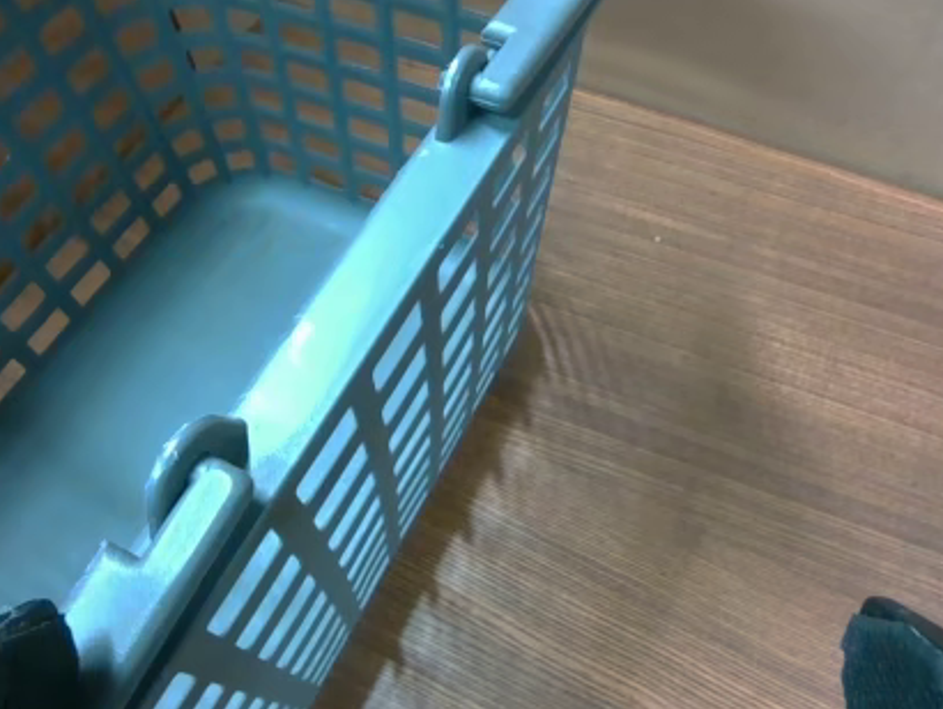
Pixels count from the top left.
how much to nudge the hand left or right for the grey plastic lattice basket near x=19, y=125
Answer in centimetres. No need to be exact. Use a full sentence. The left/right displacement of the grey plastic lattice basket near x=19, y=125 relative to the tool tip is 21 cm left.
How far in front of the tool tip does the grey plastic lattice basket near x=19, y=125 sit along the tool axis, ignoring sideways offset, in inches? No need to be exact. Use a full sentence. Looking down the gripper's axis, the fingertips are behind the grey plastic lattice basket near x=19, y=125 by 12 in.
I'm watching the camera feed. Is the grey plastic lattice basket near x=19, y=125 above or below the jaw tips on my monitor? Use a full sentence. In the picture, the grey plastic lattice basket near x=19, y=125 is above the jaw tips.
